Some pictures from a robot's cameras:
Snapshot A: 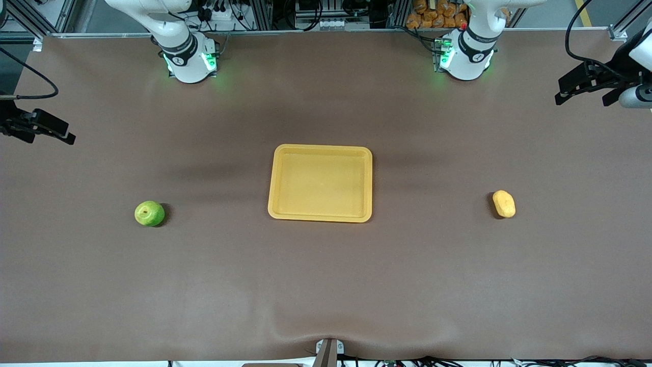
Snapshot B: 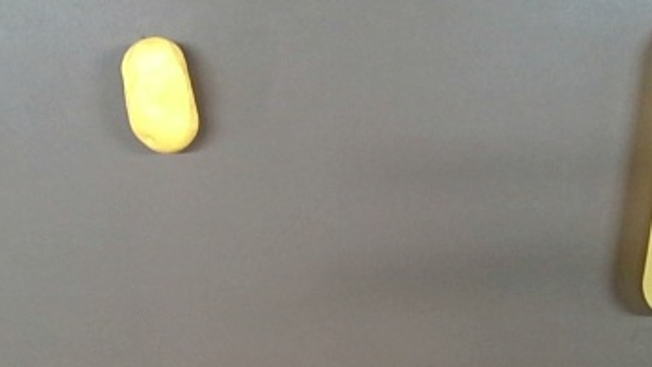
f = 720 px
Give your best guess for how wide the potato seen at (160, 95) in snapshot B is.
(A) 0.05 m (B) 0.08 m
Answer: A
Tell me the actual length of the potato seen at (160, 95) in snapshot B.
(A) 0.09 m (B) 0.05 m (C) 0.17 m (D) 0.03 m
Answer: A
